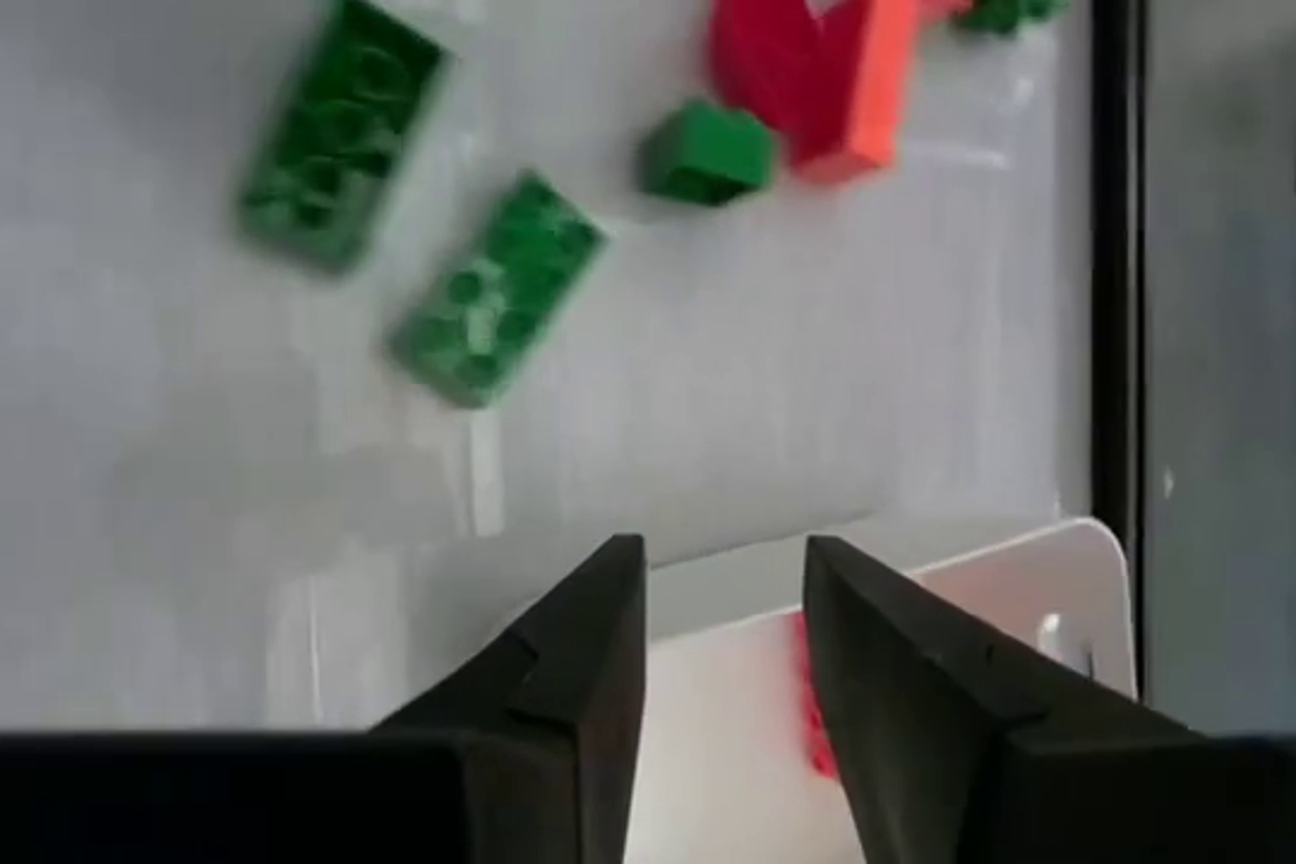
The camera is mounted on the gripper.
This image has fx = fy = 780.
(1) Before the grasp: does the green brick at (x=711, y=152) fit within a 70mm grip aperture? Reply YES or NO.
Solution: YES
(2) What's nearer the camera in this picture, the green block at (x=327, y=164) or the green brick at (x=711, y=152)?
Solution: green block
